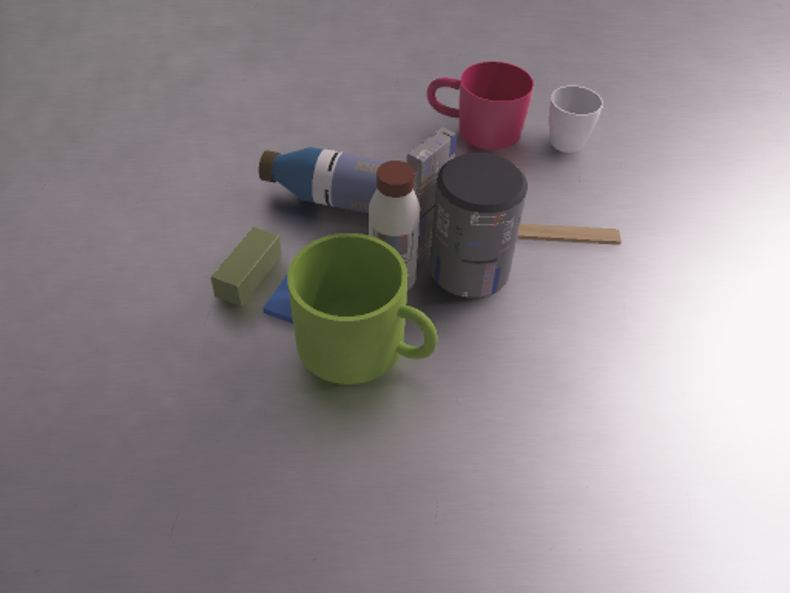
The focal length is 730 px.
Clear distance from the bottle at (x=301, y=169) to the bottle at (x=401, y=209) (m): 0.040 m
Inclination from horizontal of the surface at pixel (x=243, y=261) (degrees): 0°
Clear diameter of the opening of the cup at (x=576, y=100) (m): 0.051 m
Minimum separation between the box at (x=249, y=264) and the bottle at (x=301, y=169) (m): 0.061 m
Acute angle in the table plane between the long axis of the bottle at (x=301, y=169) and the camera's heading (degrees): 77°
